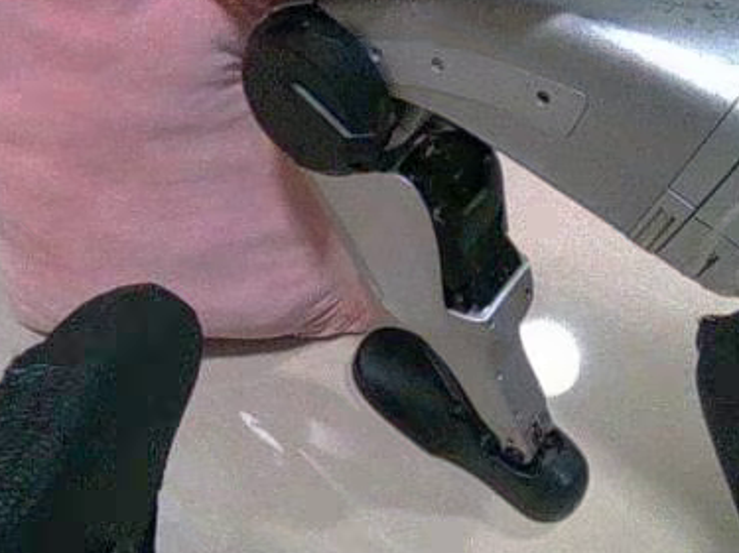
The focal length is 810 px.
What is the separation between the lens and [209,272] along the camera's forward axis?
50.9 cm

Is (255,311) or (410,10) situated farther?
(255,311)

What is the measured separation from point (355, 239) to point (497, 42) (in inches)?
7.66

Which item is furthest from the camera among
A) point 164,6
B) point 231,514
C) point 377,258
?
point 231,514

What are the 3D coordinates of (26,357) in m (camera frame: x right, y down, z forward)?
(-0.034, 0.008, 0.079)

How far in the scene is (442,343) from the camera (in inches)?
20.56

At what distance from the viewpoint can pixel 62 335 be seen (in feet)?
0.27

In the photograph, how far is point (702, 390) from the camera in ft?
0.35

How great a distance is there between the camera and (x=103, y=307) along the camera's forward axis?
8.9 centimetres

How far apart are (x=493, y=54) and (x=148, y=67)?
0.580ft

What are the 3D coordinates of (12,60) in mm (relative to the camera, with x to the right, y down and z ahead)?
(-181, -110, 405)

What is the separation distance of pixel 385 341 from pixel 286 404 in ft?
0.30

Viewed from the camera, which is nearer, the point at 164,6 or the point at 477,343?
the point at 164,6

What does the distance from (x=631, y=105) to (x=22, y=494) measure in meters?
0.24

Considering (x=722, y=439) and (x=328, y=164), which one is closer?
(x=722, y=439)

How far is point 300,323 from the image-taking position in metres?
0.61

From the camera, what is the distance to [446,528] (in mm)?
621

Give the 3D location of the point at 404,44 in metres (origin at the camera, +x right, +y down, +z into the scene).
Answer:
(0.015, -0.096, 0.329)

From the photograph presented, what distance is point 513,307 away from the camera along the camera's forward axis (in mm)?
497

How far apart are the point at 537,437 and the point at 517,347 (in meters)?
0.10

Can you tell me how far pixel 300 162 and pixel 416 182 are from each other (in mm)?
59

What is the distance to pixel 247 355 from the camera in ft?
2.10

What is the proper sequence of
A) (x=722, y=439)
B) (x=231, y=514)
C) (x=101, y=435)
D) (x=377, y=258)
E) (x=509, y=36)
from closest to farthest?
(x=101, y=435) → (x=722, y=439) → (x=509, y=36) → (x=377, y=258) → (x=231, y=514)
